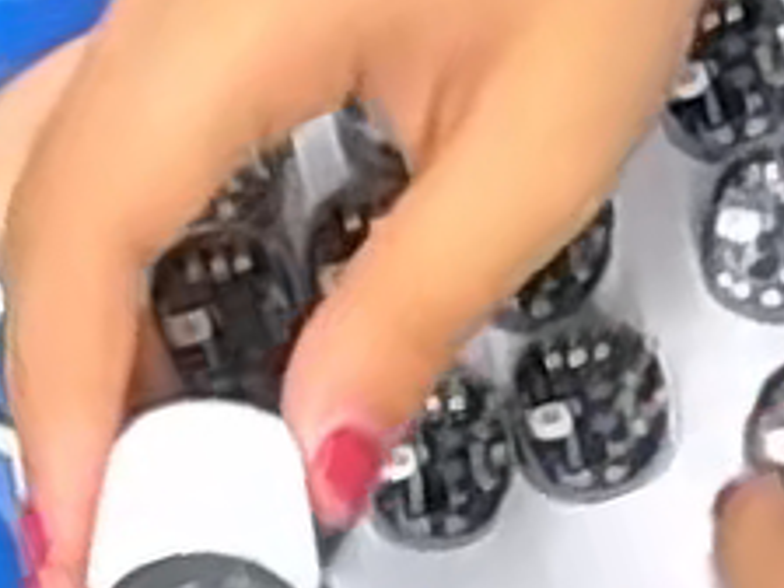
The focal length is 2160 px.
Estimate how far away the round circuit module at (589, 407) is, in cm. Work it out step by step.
Edges: (590, 312), (589, 503)
Actual span: about 3.1 cm
Apparent span = sqrt((590 - 589)^2 + (503 - 312)^2) = 191 px
Depth = focal length * actual span / apparent span = 2160 * 3.1 / 191 = 35.1 cm
